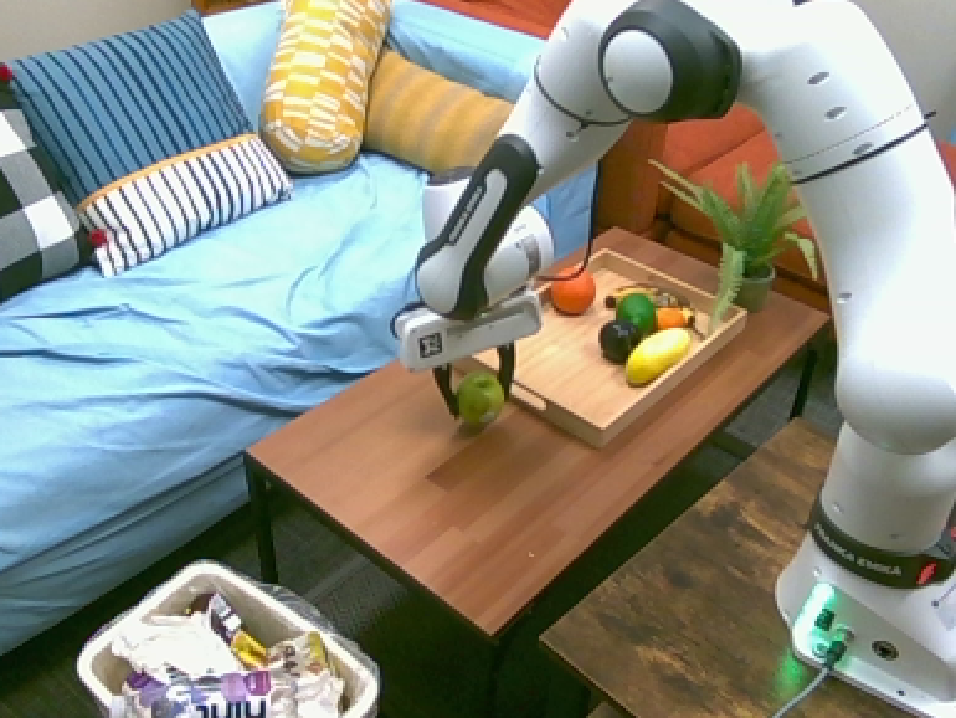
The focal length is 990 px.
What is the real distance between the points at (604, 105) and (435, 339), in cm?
44.2
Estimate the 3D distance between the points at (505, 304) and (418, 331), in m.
0.12
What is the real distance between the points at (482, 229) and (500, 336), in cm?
30.0
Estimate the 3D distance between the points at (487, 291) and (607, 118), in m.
0.24
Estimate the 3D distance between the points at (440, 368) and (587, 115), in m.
0.47
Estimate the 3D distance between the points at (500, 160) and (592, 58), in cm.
13.9
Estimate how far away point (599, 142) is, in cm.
97.9
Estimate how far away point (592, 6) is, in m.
0.90
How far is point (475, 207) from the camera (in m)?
1.03
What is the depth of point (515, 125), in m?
0.99
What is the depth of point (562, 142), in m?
0.97
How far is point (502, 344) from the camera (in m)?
1.32
